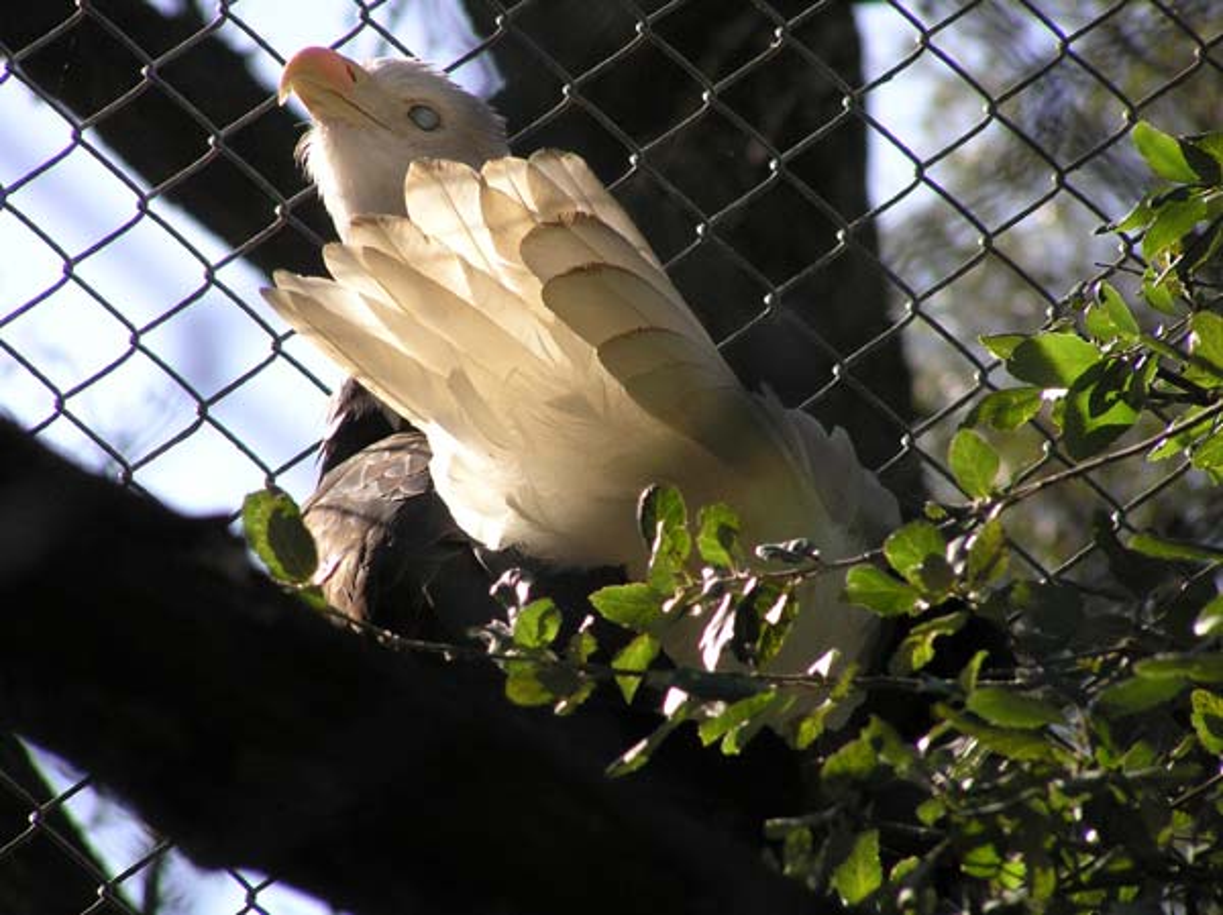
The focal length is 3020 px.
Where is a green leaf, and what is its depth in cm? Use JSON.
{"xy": [1001, 738], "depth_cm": 104.9}
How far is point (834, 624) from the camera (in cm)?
133.1
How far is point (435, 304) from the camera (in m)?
1.238
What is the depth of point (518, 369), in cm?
124.9
